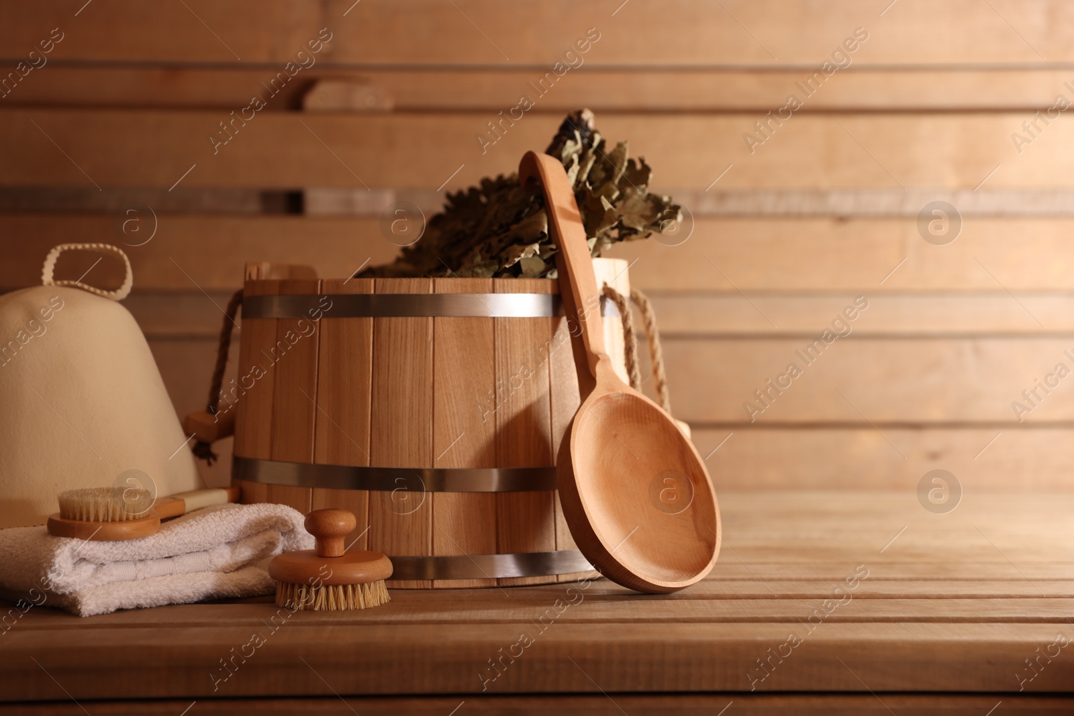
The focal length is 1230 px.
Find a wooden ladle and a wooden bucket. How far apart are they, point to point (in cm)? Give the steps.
Wooden ladle: pixel (622, 438), depth ≈ 101.0 cm
Wooden bucket: pixel (416, 417), depth ≈ 99.6 cm
Offset across the image ≈ 16.9 cm
Depth offset = 101.0 - 99.6 = 1.4 cm
Total distance = sqrt(offset across the image^2 + depth offset^2) = sqrt(16.9^2 + 1.4^2) = 17.0 cm
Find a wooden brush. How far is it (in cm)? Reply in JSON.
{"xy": [126, 512], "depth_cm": 95.6}
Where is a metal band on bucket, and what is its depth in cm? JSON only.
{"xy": [413, 306], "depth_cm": 99.8}
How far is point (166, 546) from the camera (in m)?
0.97
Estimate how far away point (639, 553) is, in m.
0.99
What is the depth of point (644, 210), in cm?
110.6
